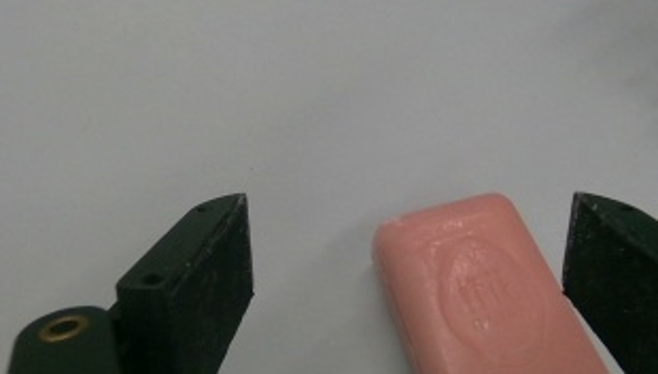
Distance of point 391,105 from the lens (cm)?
22.2 cm
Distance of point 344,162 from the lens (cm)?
20.4 cm
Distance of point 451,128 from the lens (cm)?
21.3 cm
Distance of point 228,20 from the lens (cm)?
25.8 cm
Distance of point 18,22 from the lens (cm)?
25.9 cm
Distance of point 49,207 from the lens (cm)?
19.5 cm
